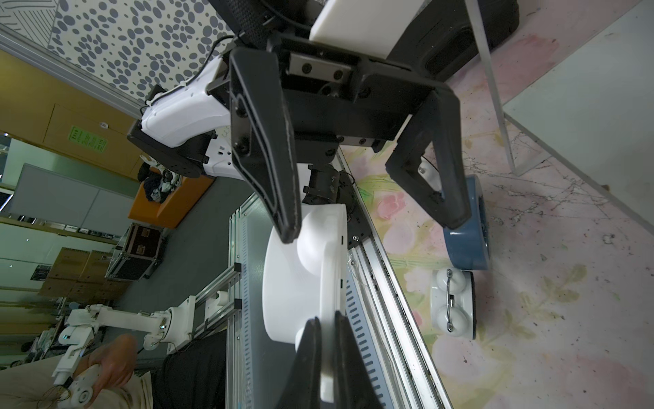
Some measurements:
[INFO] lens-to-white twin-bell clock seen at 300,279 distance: 0.113 meters.
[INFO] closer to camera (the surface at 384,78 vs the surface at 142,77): The surface at 384,78.
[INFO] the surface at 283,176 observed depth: 0.092 meters.
